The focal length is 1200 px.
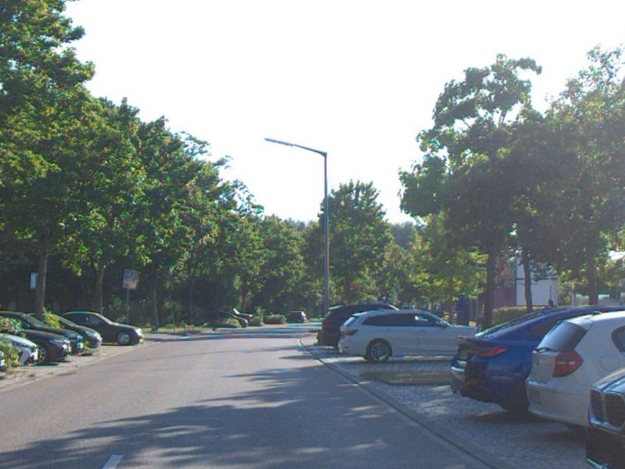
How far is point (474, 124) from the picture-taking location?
1026 inches

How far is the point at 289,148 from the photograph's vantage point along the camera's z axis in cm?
5408

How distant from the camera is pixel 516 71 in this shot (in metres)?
26.7

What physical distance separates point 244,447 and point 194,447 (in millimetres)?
568

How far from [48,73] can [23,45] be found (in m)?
1.90

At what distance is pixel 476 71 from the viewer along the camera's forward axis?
25.8 meters

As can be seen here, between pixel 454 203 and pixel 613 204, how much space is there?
20.8ft

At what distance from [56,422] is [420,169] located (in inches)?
458

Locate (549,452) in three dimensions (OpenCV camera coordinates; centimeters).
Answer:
(252, 222, 1279)

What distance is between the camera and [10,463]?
12.2 metres

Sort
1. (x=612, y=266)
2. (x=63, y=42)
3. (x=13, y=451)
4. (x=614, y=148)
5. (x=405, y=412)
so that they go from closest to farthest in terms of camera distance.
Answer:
(x=13, y=451), (x=405, y=412), (x=614, y=148), (x=63, y=42), (x=612, y=266)

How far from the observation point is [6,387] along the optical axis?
26882mm

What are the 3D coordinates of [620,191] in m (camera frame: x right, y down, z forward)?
(7.30, -0.97, 28.83)

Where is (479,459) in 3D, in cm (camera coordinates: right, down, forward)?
(174, 224, 1255)

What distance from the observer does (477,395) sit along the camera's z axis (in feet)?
52.6

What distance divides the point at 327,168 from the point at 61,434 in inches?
1561

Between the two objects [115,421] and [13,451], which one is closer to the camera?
[13,451]

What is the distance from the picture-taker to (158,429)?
50.5 feet

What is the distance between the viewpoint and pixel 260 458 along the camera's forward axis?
40.7 ft

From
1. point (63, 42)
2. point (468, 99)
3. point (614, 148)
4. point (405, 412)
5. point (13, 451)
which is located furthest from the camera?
point (63, 42)

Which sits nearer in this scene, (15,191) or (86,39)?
(86,39)

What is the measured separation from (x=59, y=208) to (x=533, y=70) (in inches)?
818

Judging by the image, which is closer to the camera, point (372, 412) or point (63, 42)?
point (372, 412)
